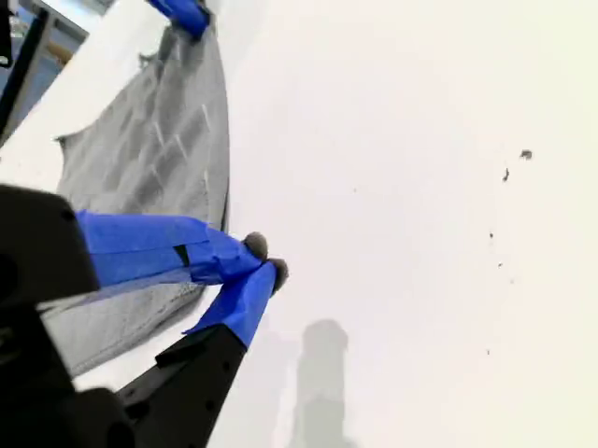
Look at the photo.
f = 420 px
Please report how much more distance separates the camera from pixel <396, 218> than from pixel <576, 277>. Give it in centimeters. 4.9
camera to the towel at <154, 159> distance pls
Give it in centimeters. 33.7
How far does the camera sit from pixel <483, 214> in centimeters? 15.0
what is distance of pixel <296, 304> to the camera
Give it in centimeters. 19.2
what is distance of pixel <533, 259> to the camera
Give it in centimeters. 13.4
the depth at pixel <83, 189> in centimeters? 44.4
